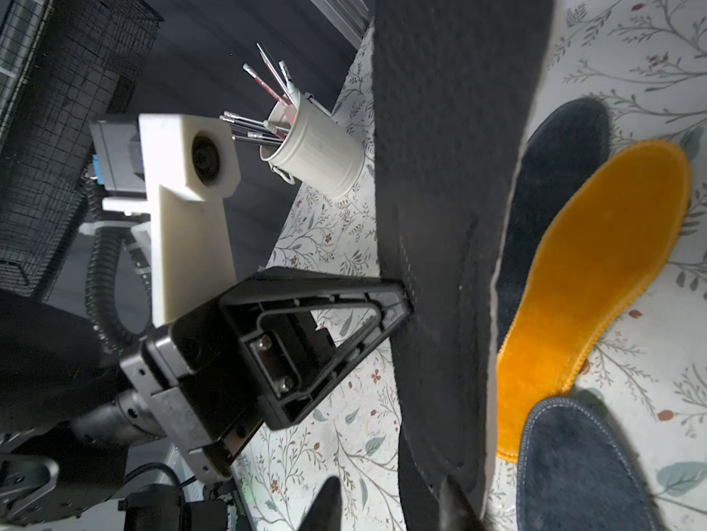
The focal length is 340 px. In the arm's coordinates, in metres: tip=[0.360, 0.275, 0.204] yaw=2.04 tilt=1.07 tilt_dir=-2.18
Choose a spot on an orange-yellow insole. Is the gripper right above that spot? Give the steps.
Orange-yellow insole: pixel (607, 243)
Spot straight below the gripper: (578, 480)
Offset right in the picture ≈ 0.049 m
Offset up in the picture ≈ 0.142 m
Picture right, in the arm's axes = (cos(yaw), sin(yaw)) = (cos(2.04), sin(2.04)) = (-0.452, 0.892)
Picture up, in the arm's axes = (-sin(yaw), cos(yaw)) = (-0.892, -0.452)
Move = offset right * picture right + offset up * picture up = 0.049 * (-0.452, 0.892) + 0.142 * (-0.892, -0.452) = (-0.149, -0.020) m
Target = tip + move = (0.360, 0.275) + (-0.149, -0.020) = (0.211, 0.255) m
Distance to move = sqrt((-0.149)^2 + (-0.020)^2) = 0.150 m
Lined up (within 0.02 m)? 0.150 >= 0.02, so no
